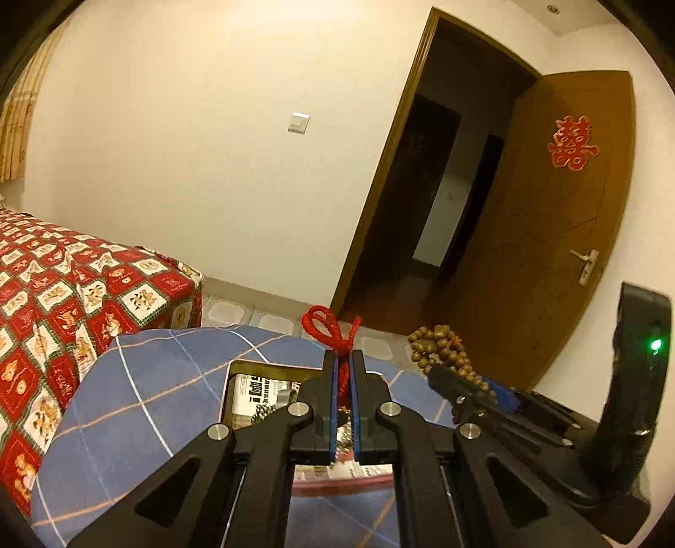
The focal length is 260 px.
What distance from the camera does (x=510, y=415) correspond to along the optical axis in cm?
10.1

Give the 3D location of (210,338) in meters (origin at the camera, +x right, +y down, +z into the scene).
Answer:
(-0.191, 0.071, 0.343)

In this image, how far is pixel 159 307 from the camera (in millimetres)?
369

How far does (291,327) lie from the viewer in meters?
1.453

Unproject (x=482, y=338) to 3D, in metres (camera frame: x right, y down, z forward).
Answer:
(0.800, 0.271, 1.285)

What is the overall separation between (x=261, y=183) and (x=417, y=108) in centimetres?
227.5

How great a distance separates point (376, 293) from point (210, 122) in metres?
1.776

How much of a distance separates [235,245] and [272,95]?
0.825 meters

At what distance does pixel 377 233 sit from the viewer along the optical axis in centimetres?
297.3

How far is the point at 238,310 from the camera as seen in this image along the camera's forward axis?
4.655ft

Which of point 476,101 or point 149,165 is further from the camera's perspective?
point 476,101

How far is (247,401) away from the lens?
0.909 feet

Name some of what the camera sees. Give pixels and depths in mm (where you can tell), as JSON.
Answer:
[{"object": "red cord necklace", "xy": [327, 329]}, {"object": "red patterned cover", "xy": [55, 287]}, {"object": "open wooden door", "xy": [561, 236]}, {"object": "open pink tin box", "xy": [253, 392], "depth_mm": 290}, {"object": "blue checked table", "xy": [139, 392], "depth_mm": 216}]

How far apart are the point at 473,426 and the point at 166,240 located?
164.4cm

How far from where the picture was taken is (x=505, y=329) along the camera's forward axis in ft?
3.699

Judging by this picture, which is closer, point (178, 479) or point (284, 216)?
point (178, 479)

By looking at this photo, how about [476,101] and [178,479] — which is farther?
[476,101]

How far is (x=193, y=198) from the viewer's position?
1178 mm
